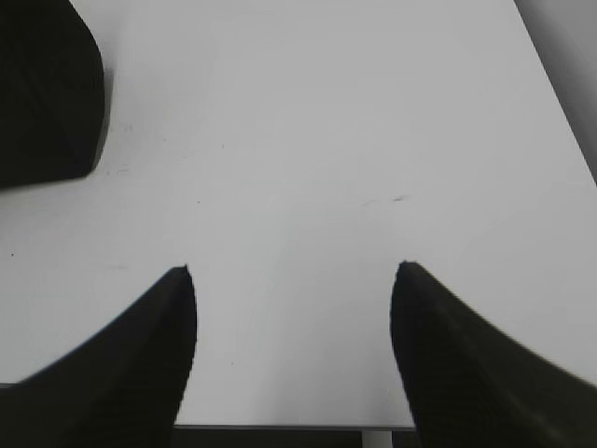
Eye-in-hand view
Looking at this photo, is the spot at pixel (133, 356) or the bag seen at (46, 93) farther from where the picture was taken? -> The bag seen at (46, 93)
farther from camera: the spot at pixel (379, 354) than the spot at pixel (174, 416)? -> Yes
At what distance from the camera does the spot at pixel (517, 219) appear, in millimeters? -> 377 mm
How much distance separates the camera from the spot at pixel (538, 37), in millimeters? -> 512 mm
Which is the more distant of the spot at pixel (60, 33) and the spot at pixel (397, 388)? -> The spot at pixel (60, 33)
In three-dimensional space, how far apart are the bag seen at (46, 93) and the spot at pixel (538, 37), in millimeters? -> 496 mm
